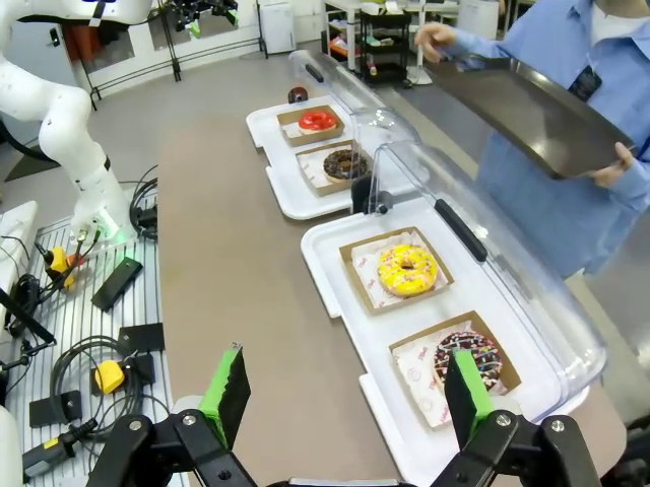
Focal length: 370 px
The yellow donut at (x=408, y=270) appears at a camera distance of 546 mm.
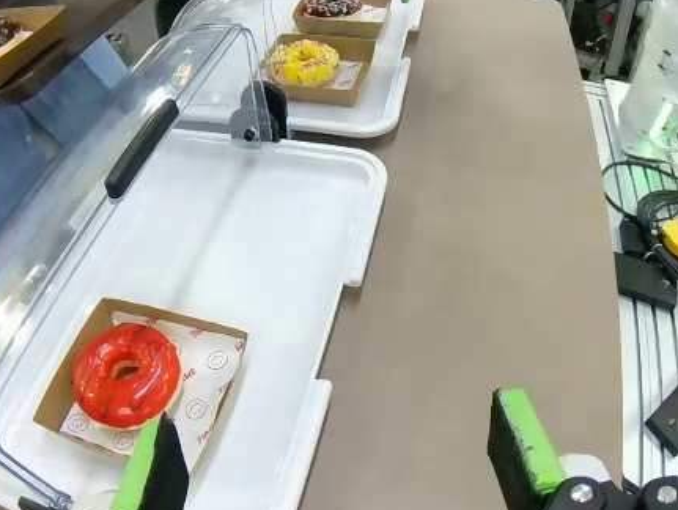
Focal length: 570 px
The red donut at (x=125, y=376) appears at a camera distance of 430 mm.
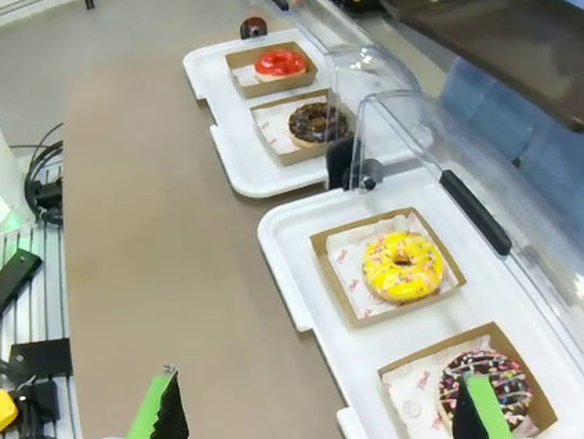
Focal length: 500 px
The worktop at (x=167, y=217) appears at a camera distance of 671 mm.
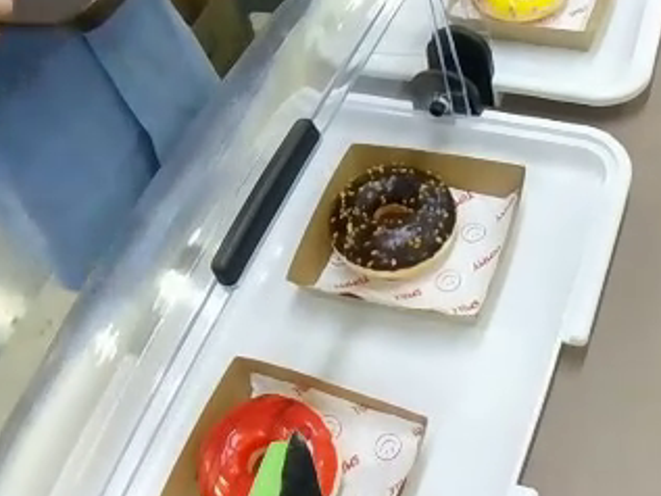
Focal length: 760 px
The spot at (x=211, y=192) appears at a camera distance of 383 mm.
